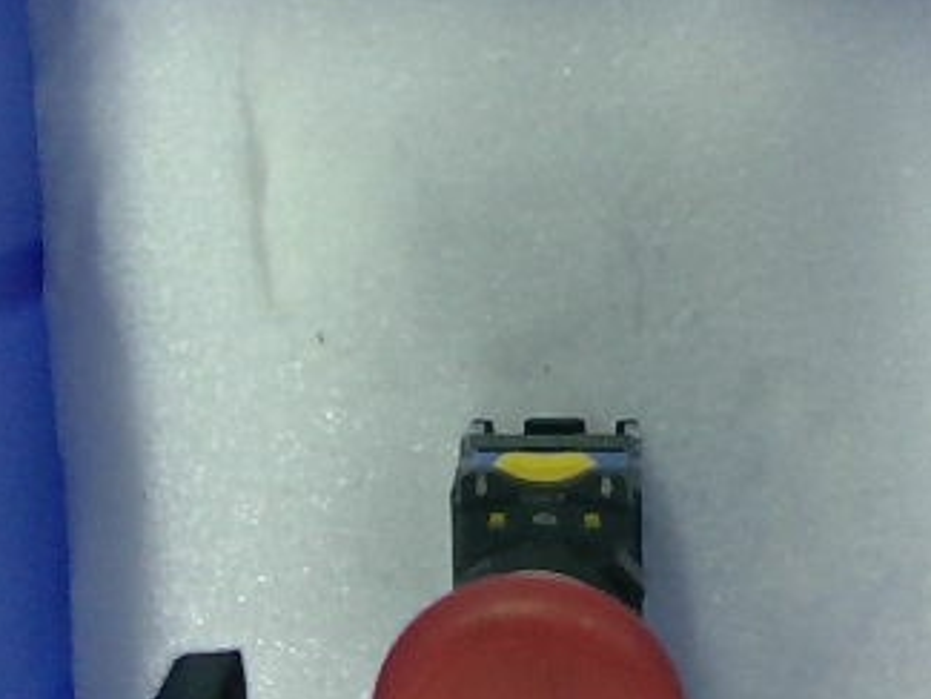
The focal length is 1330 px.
Input: Going 1 cm along the direction the fingers point: short of the yellow button located at (548, 471) still? Answer yes or no.
Output: Yes.
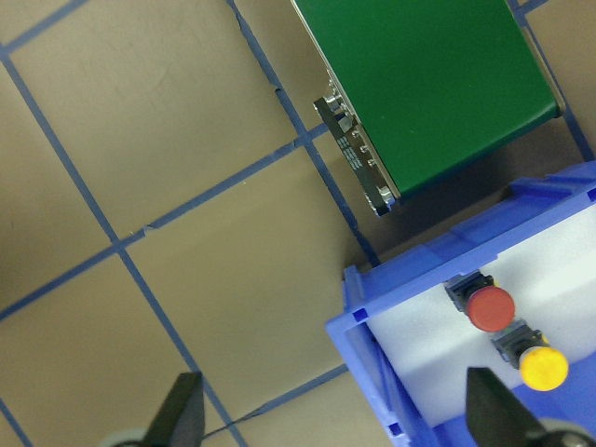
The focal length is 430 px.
Input: Going 9.8 cm along the direction the fingers point: short of the yellow button located at (543, 365) still? Answer yes or no.
Output: Yes.
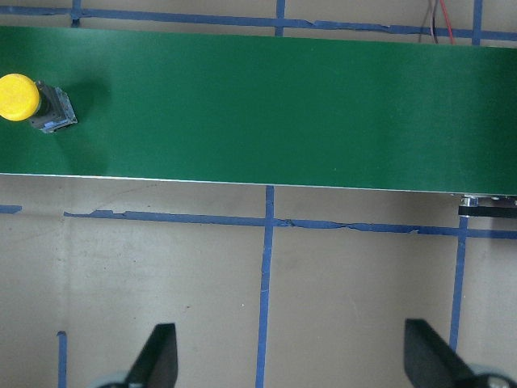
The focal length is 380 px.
Input: Going 20 cm along the direction the fingers point: short of the yellow button still? Answer yes or no.
Output: No.
